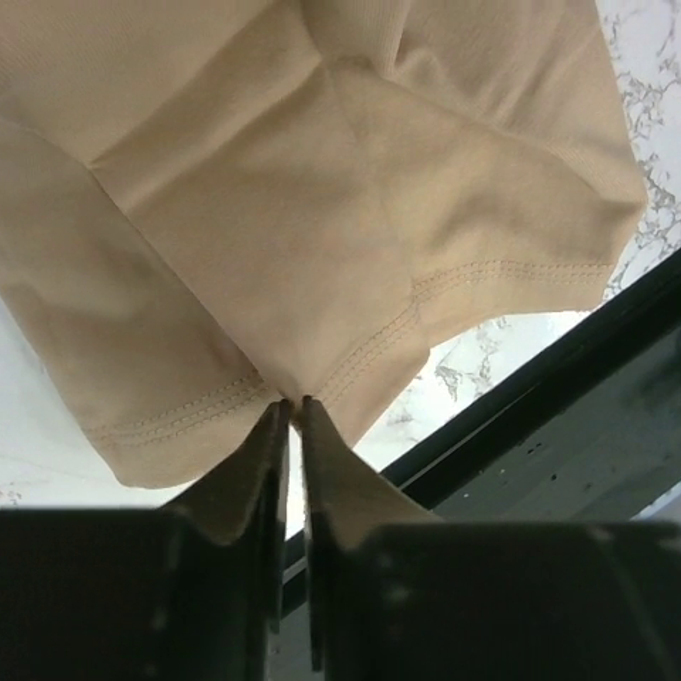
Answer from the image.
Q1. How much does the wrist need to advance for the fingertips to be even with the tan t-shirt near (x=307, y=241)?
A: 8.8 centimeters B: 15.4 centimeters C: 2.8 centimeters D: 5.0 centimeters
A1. C

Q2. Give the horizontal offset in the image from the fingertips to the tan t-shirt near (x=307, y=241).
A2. right 0.4 centimeters

